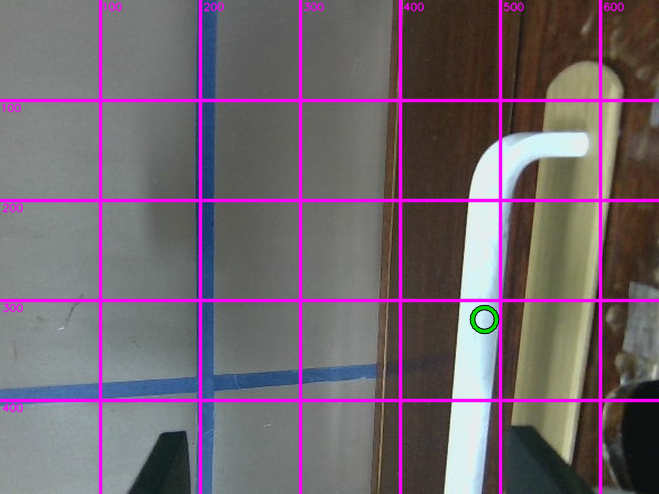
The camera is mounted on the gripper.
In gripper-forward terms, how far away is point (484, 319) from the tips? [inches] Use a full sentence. The axial distance from the jaws to point (484, 319) is 0.3 in.
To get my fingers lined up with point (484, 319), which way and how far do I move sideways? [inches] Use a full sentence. The lateral offset of point (484, 319) from the gripper fingertips is 1.7 in right.
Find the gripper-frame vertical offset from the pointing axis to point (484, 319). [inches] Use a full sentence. The gripper-frame vertical offset from the gripper line to point (484, 319) comes out to 1.4 in up.
